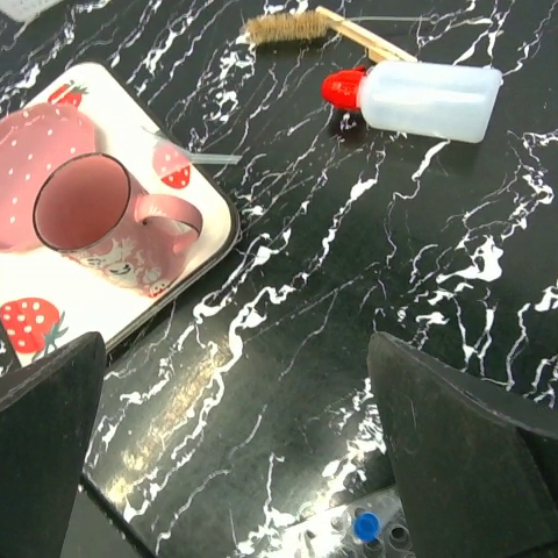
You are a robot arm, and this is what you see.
A curtain is lowered over the photo from its top edge. Which of the translucent bottle seen at (413, 98) or the blue cap seen at (366, 528) gets covered first?
The translucent bottle
If a depth map placed the red cap seen at (341, 87) at the distance where the blue cap seen at (366, 528) really is, would the mapped distance for the red cap seen at (341, 87) be too high or too low?
Too low
Annotating this image, I draw a line starting at the translucent bottle seen at (413, 98) and ending at the gripper. Does it head right or left?
Left
Should the photographer's focus distance for the red cap seen at (341, 87) be set nearer or farther compared with that for the blue cap seen at (366, 528)?
Farther
When listing objects in order starting from the image's left edge, does the translucent bottle seen at (413, 98) come after or before the gripper?
After
